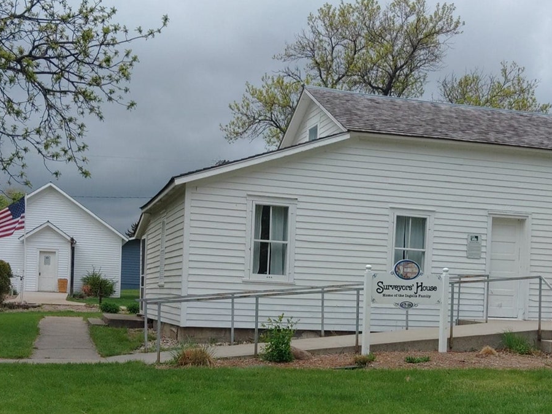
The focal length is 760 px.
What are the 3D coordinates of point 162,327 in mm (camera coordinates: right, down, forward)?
(-2559, 2709, 17187)

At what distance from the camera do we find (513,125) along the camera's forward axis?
57.5 feet

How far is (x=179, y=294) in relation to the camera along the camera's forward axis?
49.9 ft

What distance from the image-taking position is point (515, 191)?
16.2m

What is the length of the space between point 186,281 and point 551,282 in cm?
805

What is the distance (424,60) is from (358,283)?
23.4 meters

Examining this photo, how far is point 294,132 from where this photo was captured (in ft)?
68.5

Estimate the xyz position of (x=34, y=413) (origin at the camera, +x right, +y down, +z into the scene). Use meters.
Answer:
(-2.37, 2.03, 7.55)

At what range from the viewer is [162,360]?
11586 millimetres

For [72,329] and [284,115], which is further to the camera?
[284,115]

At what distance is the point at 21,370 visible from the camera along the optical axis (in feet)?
34.0

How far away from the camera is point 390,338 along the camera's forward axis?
12627mm

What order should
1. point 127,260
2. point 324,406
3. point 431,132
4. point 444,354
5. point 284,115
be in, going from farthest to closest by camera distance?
point 127,260 → point 284,115 → point 431,132 → point 444,354 → point 324,406

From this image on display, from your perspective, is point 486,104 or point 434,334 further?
point 486,104

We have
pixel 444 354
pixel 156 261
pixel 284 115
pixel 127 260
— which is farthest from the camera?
pixel 127 260

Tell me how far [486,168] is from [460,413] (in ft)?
30.6

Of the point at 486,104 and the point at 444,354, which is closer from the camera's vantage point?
the point at 444,354

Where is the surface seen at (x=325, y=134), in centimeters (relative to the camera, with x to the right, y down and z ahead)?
(118, -171, 1779)

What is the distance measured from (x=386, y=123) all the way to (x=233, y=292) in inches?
190

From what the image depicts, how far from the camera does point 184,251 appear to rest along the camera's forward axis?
14559mm

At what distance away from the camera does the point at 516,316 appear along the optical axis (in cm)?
1615

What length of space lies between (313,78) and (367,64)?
2636 mm

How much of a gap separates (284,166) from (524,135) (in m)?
5.71
